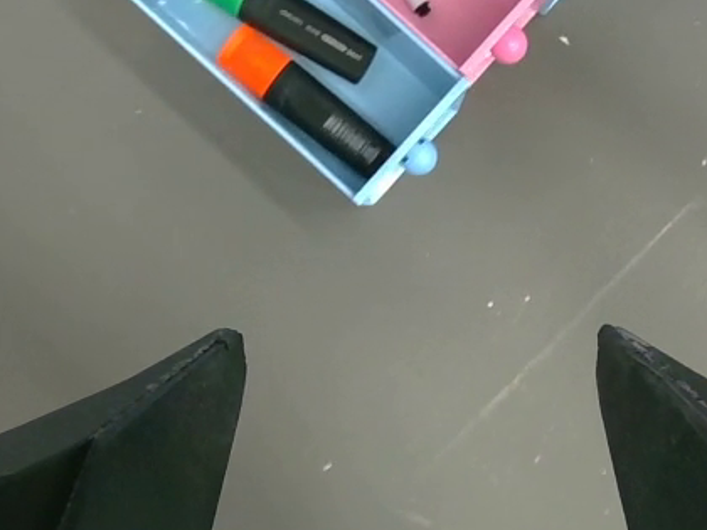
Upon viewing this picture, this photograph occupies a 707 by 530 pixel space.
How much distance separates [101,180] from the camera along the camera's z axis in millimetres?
379

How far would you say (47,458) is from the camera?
0.081 m

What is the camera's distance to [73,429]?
9.3 cm

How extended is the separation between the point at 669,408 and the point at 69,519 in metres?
0.086

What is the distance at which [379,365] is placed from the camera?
0.374 m

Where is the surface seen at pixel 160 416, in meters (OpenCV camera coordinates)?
(-0.030, 0.024, 0.107)

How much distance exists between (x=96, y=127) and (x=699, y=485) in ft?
1.192

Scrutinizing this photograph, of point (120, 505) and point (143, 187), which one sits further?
point (143, 187)

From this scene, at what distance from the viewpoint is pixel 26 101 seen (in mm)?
380

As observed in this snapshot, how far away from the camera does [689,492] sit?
3.66 inches

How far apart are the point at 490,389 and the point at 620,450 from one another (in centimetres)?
24.8

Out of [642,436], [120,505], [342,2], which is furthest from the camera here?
[342,2]

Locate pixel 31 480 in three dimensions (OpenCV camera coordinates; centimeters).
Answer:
(-3.5, 2.3, 7.4)

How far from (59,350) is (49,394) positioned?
0.025 metres

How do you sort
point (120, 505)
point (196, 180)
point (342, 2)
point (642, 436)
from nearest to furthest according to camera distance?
point (120, 505) < point (642, 436) < point (342, 2) < point (196, 180)

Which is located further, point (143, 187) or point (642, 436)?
point (143, 187)

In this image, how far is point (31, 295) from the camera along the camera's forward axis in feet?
1.255

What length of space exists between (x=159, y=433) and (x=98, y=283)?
29.7 cm

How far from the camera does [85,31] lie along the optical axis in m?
0.377

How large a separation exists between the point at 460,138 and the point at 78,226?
22.0cm

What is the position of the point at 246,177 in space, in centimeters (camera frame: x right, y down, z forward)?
(-5.9, -4.9, 37.5)

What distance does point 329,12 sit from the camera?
36.4 centimetres

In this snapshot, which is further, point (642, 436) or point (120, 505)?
point (642, 436)
